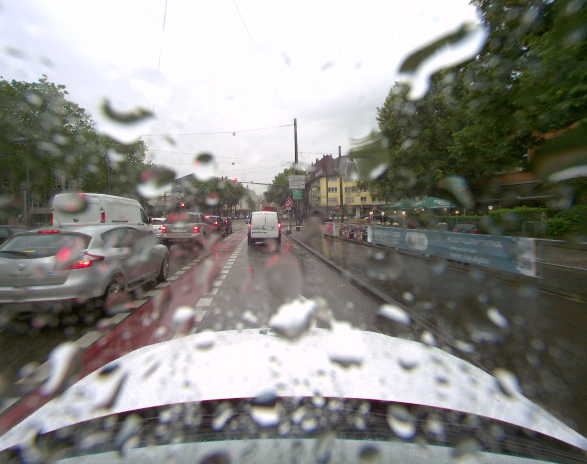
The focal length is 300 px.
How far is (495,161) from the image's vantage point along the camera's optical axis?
11.1 m

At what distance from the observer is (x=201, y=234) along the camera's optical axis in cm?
1346

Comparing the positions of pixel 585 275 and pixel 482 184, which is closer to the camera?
pixel 585 275

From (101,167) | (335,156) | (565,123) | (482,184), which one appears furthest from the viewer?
(101,167)

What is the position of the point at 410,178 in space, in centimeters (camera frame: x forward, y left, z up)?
(3176, -1217, 560)

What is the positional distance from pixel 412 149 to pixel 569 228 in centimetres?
1501

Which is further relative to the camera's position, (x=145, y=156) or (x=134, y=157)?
(x=145, y=156)

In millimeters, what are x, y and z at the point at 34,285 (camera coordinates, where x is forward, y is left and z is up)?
(3871, 3465, -707)

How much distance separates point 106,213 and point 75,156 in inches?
1321

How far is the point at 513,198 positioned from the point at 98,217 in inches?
1271

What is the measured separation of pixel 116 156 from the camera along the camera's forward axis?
55459 millimetres

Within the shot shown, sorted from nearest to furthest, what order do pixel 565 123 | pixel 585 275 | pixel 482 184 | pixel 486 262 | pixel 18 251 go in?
pixel 18 251 → pixel 486 262 → pixel 565 123 → pixel 585 275 → pixel 482 184

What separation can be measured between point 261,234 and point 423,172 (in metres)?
22.9

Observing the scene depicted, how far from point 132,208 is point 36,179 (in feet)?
140

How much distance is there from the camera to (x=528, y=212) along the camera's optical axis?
2462 centimetres

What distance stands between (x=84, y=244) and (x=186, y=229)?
9186mm

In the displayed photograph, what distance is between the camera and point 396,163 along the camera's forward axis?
33.2 meters

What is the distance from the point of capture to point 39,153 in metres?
32.7

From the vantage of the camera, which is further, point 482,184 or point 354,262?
point 482,184

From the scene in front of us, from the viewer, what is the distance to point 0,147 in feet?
125

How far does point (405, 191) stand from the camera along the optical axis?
1288 inches

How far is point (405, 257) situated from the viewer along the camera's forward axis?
399 inches

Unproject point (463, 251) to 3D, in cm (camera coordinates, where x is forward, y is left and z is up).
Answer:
(751, -410, -46)
